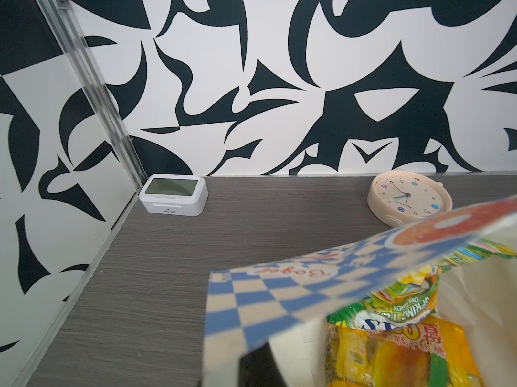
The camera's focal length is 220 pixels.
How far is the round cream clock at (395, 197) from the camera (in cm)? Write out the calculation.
Actual span ≈ 13.8 cm
Edge pixels: (369, 206), (441, 183)
Span in pixels = √((441 - 369)² + (206 - 183)²) = 76 px
Distance from the camera = focal length · actual span / span in pixels = 220 · 13.8 / 76 = 39.9 cm
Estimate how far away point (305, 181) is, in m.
0.51
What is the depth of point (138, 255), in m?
0.41
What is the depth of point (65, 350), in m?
0.31
